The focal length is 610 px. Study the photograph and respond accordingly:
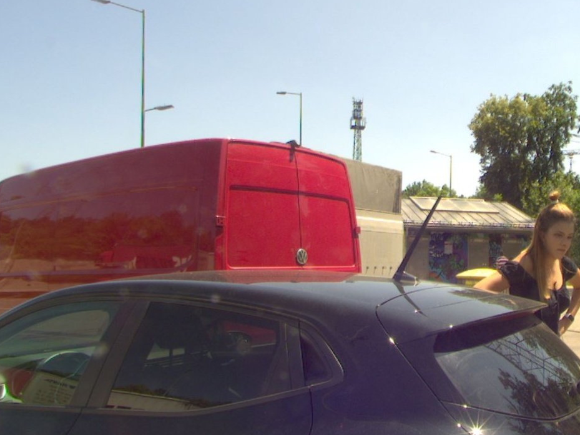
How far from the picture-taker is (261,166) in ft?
17.8

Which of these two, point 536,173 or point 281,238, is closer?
point 281,238

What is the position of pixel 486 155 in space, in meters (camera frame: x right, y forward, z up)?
(21.71, 66.01, 6.77)

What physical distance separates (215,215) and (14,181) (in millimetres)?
3903

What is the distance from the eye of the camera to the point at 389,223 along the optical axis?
363 inches

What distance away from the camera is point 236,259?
516 centimetres

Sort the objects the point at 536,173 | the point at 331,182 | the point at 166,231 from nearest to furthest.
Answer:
the point at 166,231, the point at 331,182, the point at 536,173

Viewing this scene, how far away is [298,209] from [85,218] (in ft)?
7.36

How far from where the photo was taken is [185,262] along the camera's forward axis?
17.4 ft

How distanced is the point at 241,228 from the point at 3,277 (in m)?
3.82

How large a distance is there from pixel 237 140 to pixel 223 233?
0.79m

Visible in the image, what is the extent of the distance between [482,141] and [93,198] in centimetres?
6079

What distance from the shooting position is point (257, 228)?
5.32m

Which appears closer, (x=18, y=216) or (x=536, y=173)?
(x=18, y=216)

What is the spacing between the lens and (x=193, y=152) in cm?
544

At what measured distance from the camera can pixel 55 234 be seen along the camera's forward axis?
699 centimetres

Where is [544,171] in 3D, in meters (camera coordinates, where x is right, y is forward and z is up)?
(25.36, 58.42, 4.60)

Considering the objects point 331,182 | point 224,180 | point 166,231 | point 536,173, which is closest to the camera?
point 224,180

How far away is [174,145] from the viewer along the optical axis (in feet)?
18.5

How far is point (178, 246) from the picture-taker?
538 cm

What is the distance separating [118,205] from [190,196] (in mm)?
1073

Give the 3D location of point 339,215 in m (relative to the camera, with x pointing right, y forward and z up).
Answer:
(0.49, 6.08, 0.02)

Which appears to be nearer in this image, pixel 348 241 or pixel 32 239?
pixel 348 241
